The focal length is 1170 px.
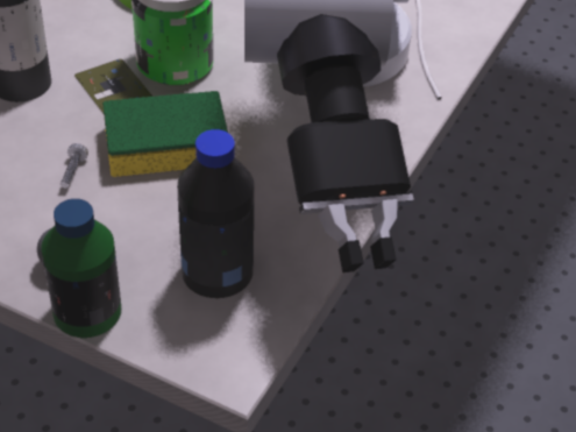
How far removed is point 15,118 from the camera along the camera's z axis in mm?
1158

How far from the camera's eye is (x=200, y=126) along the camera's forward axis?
110.7 cm

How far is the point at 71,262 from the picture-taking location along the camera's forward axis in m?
0.914

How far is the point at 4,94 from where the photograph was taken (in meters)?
1.170

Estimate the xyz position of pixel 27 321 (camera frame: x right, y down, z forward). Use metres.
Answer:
(-0.217, 0.088, 0.996)

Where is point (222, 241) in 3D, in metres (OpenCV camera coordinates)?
(-0.053, 0.021, 0.957)

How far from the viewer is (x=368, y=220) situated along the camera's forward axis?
1.077 meters

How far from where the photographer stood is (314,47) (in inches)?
35.96

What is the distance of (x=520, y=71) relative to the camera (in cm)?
229.1

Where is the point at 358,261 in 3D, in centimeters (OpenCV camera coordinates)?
(5.4, 3.5, 89.1)

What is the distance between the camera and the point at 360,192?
35.60 inches

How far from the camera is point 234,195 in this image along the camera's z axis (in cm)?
93.3
